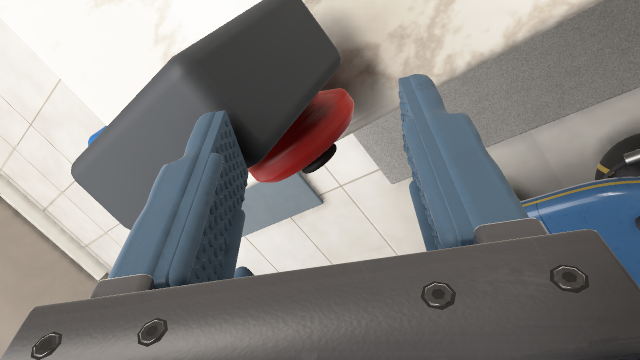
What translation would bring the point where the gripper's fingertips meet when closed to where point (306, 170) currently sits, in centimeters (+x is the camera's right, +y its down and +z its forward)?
(-0.8, 1.2, 11.8)

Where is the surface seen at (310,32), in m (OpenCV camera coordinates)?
(-0.005, -0.073, 0.209)

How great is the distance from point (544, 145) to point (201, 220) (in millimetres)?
1159

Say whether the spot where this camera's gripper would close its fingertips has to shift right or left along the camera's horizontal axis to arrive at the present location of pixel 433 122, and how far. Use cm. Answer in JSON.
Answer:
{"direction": "right", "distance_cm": 3.1}

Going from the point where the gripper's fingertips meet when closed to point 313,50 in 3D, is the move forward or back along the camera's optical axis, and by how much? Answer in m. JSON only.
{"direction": "forward", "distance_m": 0.054}

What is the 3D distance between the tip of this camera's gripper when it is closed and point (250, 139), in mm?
26

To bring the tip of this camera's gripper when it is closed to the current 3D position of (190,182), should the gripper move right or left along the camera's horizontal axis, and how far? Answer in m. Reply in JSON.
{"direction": "left", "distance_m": 0.034}

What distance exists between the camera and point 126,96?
1.249ft

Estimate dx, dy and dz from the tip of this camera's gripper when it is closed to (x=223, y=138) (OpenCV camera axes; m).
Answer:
(-0.031, 0.005, -0.015)

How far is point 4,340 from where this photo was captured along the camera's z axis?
85.45 inches

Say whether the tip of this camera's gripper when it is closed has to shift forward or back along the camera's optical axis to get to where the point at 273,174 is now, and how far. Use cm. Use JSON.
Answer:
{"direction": "forward", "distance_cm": 9.3}

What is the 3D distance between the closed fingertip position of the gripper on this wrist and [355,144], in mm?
1170

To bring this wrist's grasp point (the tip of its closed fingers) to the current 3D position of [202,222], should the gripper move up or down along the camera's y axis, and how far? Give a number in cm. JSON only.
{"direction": "down", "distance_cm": 2.9}

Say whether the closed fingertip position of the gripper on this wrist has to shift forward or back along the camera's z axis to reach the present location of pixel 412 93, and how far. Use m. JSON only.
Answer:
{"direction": "back", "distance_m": 0.022}

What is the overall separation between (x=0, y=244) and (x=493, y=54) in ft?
9.086

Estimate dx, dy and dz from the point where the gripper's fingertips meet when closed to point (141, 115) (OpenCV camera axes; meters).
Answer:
(-0.070, -0.007, 0.015)

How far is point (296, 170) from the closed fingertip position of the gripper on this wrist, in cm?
9.3

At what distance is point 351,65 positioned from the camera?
0.917ft

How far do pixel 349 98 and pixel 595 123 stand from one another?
989 millimetres

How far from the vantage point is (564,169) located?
3.635 feet
